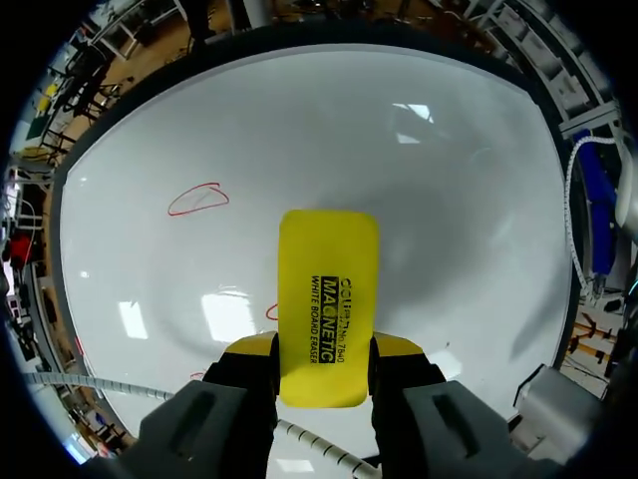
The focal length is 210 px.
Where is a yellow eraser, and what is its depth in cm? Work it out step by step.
Location: (329, 248)
Opposite edges: (278, 309), (374, 309)
Span in pixels = 374 - 278 = 96 px
True span ≈ 4.3 cm
Depth = focal length · true span / span in pixels = 210 · 4.3 / 96 = 9.4 cm
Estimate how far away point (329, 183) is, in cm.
14.8
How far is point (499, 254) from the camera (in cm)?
15.1
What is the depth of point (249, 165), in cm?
14.7
